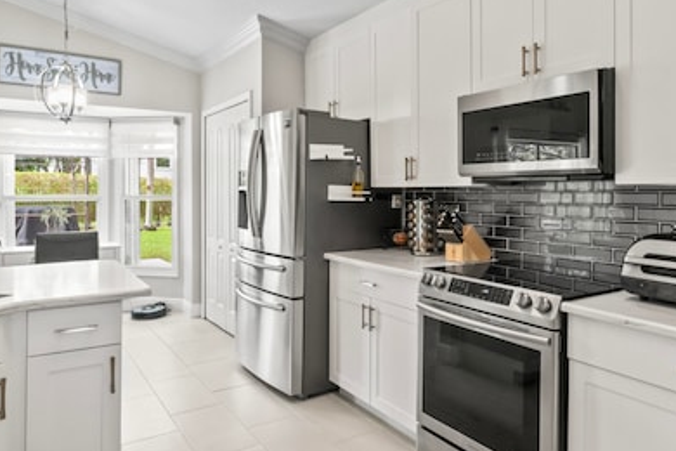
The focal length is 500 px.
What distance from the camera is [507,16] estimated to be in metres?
2.38

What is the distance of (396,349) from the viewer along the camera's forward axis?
2720 mm

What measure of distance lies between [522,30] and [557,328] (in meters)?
1.43

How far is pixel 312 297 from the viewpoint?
3.26m

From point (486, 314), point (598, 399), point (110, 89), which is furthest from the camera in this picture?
point (110, 89)

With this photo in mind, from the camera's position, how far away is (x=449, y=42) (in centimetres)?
273

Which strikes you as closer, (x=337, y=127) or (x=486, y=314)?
(x=486, y=314)

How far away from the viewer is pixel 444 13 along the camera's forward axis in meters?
2.74

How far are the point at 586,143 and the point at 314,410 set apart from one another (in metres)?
2.21

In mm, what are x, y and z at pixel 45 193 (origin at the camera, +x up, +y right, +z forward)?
(350, -2997, 5438)

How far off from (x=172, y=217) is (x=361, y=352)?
3.50 m

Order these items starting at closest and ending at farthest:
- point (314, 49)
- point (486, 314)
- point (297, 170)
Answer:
point (486, 314) → point (297, 170) → point (314, 49)

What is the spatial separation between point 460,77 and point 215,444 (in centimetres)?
238

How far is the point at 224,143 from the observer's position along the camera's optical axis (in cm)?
491

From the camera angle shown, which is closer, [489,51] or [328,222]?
[489,51]

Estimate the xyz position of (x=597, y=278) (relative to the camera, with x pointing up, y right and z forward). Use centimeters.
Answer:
(-25, 126, 234)

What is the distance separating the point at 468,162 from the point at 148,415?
240 cm

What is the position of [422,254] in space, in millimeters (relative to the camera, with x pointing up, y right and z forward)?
(-174, 536, 3097)

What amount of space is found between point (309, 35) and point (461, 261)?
2431 millimetres

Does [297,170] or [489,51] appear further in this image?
[297,170]

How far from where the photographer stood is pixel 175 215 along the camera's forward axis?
18.8 feet

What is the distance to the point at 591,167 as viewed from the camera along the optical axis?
6.40ft

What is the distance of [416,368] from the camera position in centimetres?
254
